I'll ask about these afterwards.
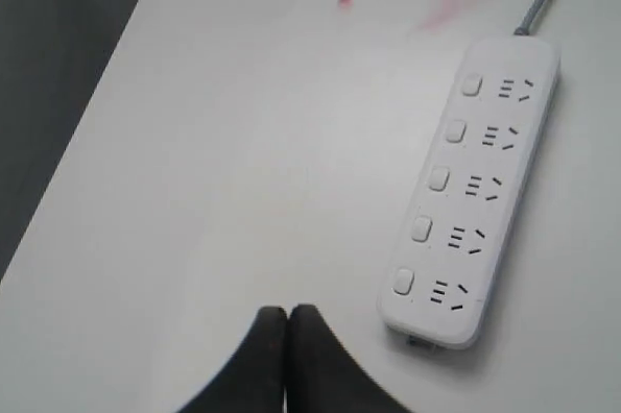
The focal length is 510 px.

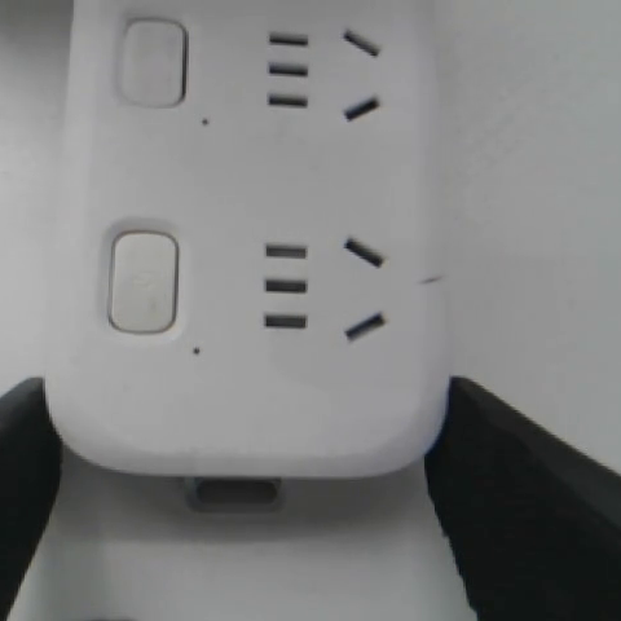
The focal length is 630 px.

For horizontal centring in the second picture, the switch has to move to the right.
